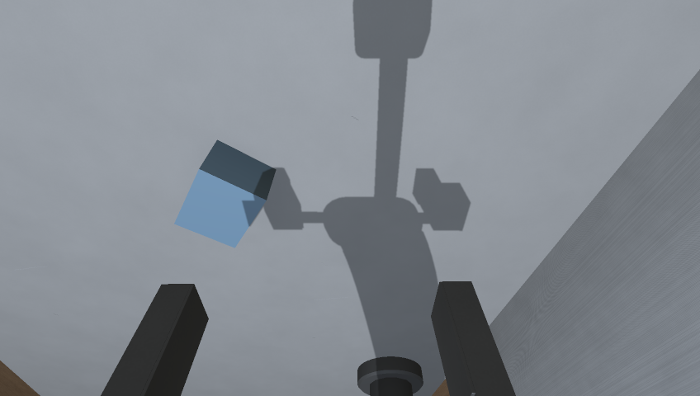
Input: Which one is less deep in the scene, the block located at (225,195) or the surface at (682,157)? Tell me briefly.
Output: The block located at (225,195) is the nearer one.
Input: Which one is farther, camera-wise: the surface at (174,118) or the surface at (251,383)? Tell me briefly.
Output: Farther: the surface at (251,383)
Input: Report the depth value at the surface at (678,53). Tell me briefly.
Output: The depth is 7.7 inches.
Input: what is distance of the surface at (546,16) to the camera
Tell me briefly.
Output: 7.2 inches.
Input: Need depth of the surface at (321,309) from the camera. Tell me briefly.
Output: Looks like 14.7 inches.
